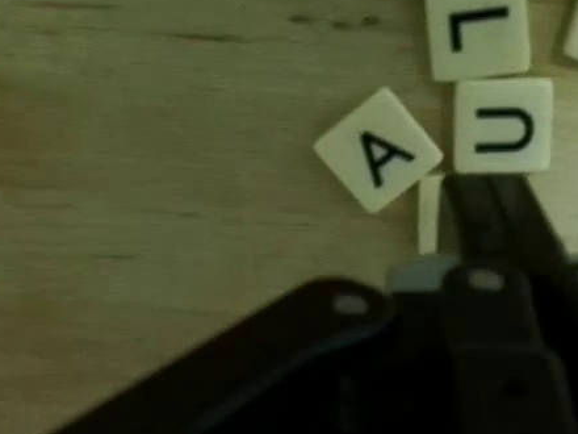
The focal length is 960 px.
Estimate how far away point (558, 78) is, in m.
0.189
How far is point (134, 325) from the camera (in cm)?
19.9
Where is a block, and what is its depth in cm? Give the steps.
Position in the image: (377, 149)
Opposite edges: (341, 182), (415, 120)
Size in the image = √((415 − 341)² + (182 − 120)²) = 97 px
Actual size ≈ 1.9 cm
Depth = focal length × actual size ÷ size in the image = 960 × 1.9 ÷ 97 = 18.8 cm
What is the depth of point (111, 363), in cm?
20.1
